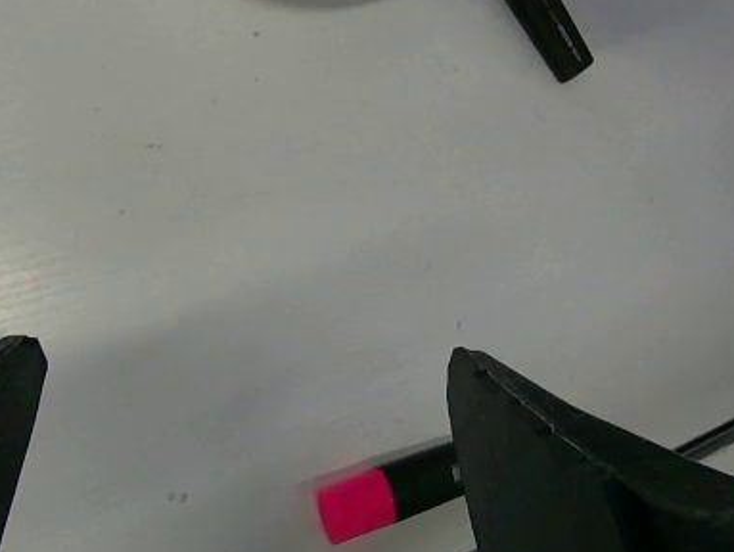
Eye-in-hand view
| point <77, 535> distance from viewpoint | 31 centimetres |
| point <186, 37> distance from viewpoint | 35 centimetres |
| viewer distance to point <397, 528> | 37 centimetres |
| sensor-to-point <727, 485> distance | 9 centimetres |
| direct distance point <77, 535>–point <186, 37> | 23 centimetres |
